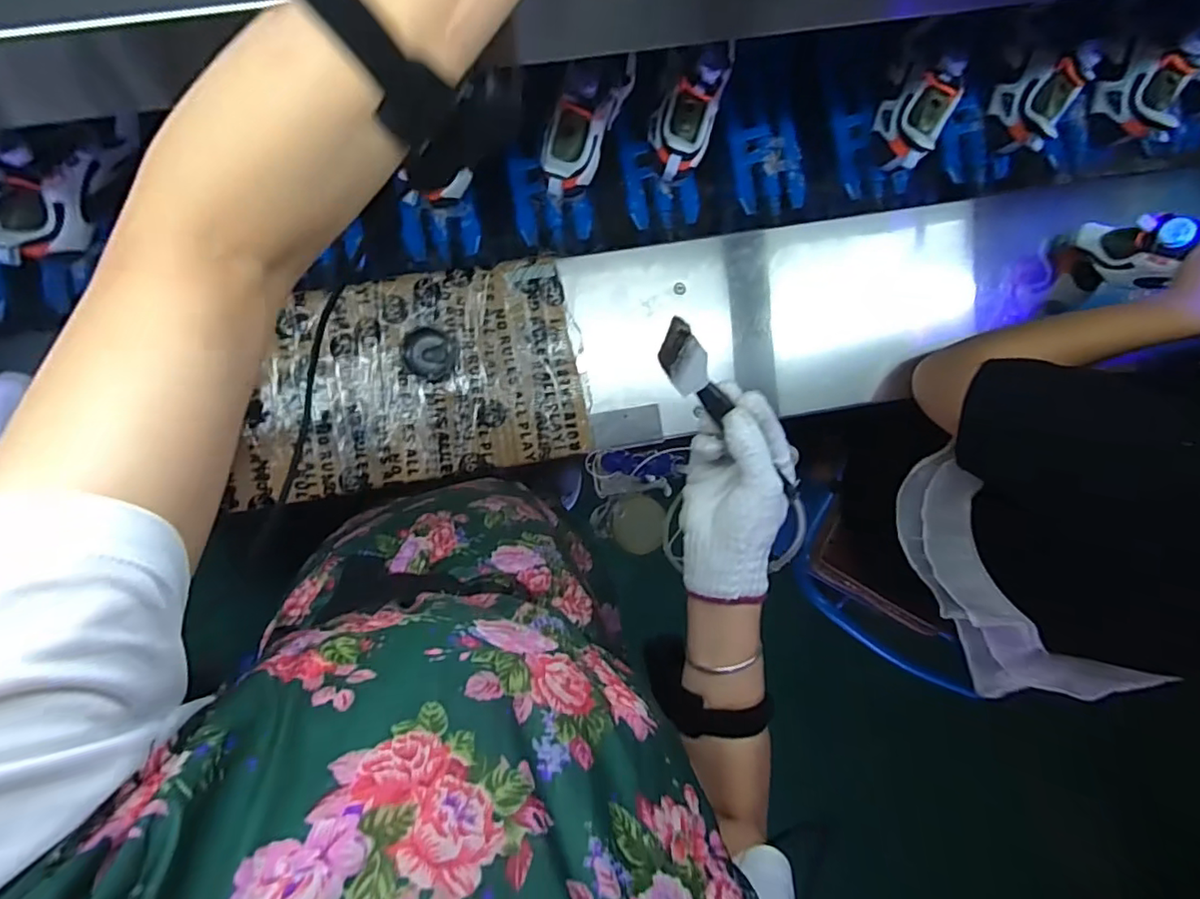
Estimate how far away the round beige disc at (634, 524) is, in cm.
73.9
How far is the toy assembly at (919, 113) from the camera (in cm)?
69.2
